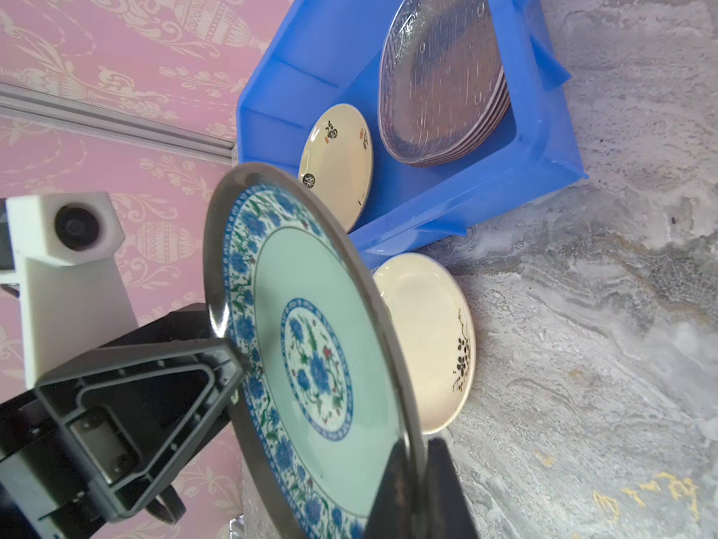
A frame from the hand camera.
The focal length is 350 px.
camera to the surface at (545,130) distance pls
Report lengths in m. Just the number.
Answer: 0.145
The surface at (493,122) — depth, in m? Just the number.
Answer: 0.232
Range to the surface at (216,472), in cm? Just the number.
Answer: 74.9
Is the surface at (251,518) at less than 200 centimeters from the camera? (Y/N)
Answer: Y
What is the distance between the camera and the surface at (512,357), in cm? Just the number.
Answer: 25.4
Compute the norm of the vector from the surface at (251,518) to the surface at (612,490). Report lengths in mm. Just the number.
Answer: 641
